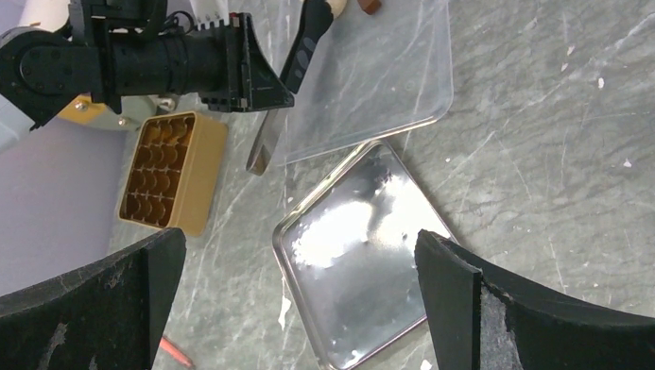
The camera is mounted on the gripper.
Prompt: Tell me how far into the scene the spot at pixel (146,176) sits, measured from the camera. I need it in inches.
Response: 26.1

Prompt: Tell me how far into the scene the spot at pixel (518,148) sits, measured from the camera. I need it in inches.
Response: 13.5

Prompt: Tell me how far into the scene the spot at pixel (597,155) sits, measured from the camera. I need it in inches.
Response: 12.0

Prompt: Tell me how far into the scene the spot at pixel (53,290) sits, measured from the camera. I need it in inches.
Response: 3.3

